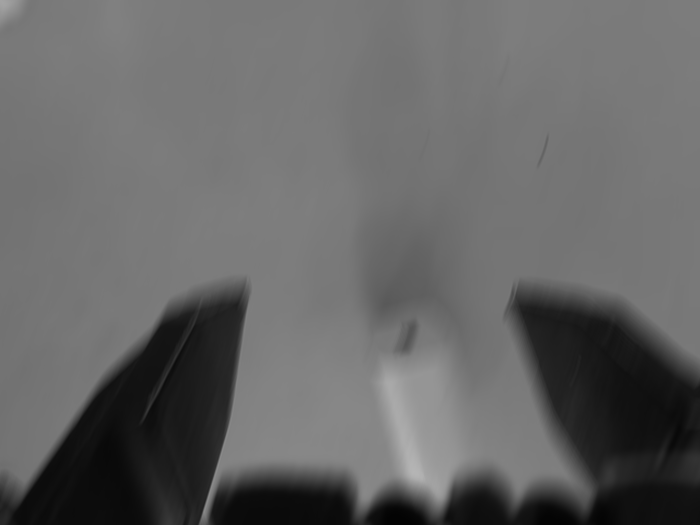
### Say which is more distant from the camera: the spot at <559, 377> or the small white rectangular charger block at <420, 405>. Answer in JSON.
{"value": "small white rectangular charger block at <420, 405>"}

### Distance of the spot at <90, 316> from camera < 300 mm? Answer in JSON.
{"value": true}

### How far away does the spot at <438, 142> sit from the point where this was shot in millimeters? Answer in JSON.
{"value_mm": 133}

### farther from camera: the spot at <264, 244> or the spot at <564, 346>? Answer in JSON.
{"value": "spot at <264, 244>"}

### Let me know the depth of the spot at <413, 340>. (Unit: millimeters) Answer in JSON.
{"value_mm": 120}

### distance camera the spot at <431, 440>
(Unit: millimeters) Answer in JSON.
{"value_mm": 112}

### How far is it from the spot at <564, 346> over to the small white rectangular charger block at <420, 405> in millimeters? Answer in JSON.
{"value_mm": 42}

